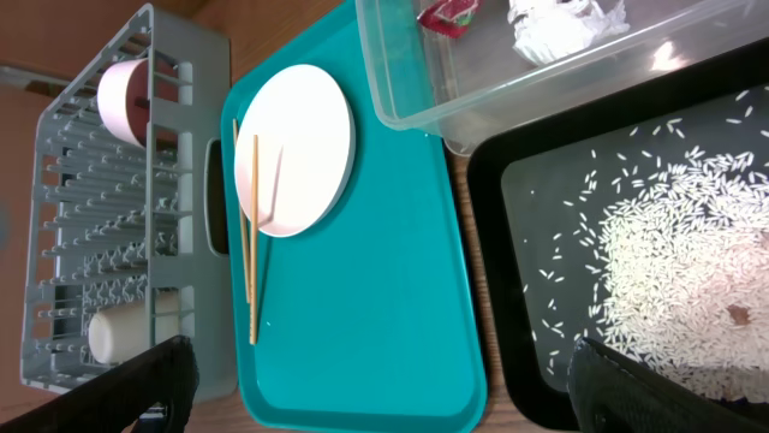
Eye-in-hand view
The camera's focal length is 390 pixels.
The gripper's remaining advance to be level with the chopstick @ (255, 164) is 36.3 cm.
The gripper's remaining advance to be level with the black tray @ (735, 71) is 14.6 cm.
The gripper's remaining advance to be level with the red wrapper @ (441, 19) is 26.5 cm.
